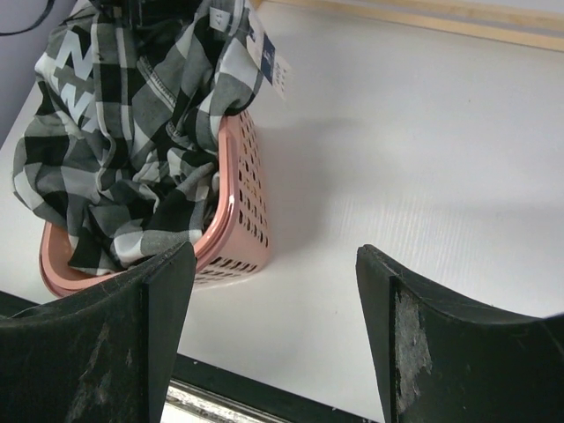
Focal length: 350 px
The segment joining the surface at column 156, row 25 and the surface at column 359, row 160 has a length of 0.271 meters.
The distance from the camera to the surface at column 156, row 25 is 0.333 meters.
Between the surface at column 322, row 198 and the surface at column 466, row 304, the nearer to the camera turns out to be the surface at column 466, row 304.
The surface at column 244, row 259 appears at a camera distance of 0.361 meters.
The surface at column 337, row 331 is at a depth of 0.384 meters.
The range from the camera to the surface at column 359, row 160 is 0.441 meters.
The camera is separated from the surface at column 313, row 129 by 0.475 meters.
